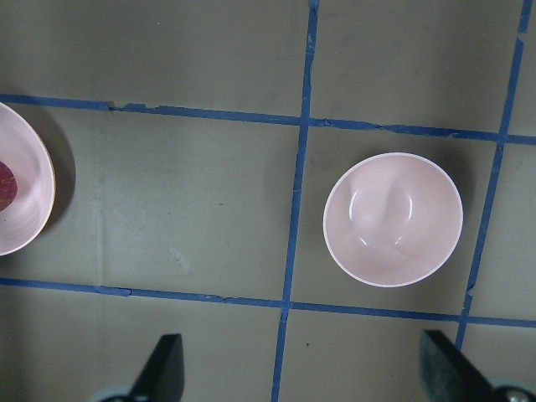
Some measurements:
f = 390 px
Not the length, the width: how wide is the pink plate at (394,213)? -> About 15.0 centimeters
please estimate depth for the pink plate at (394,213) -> About 48.0 centimeters
